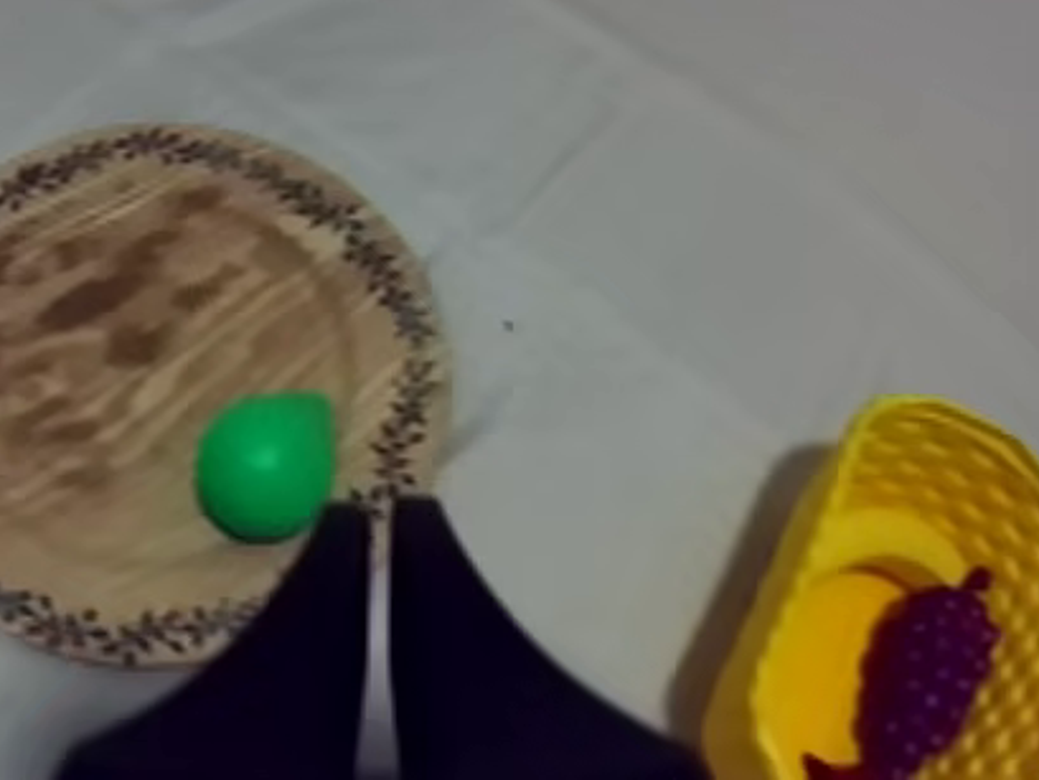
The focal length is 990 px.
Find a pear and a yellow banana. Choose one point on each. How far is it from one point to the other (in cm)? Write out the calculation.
Pear: pixel (268, 461), depth ≈ 41.1 cm
Yellow banana: pixel (887, 539), depth ≈ 45.5 cm
Gap across the image ≈ 30.8 cm
Depth gap = 45.5 − 41.1 = 4.4 cm
Total distance = √(gap across the image² + depth gap²) = √(30.8² + 4.4²) = 31.1 cm
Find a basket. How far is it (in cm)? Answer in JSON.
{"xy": [755, 677], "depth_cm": 35.7}
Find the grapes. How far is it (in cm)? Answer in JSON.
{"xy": [923, 666], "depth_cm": 42.2}
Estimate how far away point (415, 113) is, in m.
0.590
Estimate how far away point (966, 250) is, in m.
0.593
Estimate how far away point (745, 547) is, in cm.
48.5
